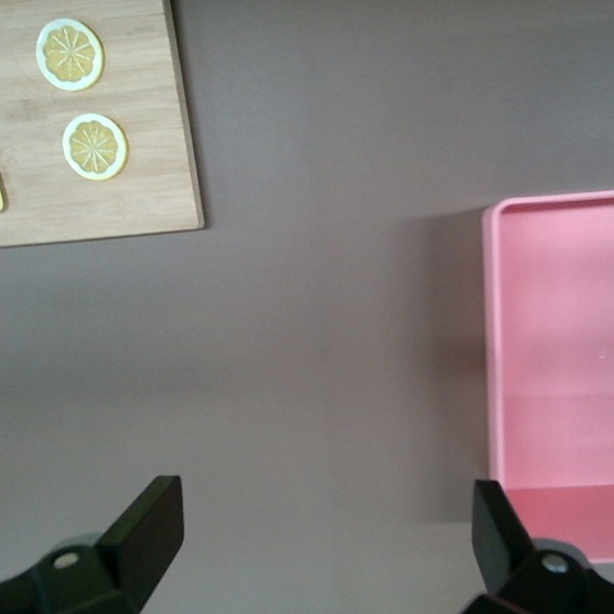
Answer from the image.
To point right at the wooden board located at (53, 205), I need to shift 28.4 cm to the left and 12.3 cm up.
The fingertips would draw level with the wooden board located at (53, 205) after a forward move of 32.3 cm.
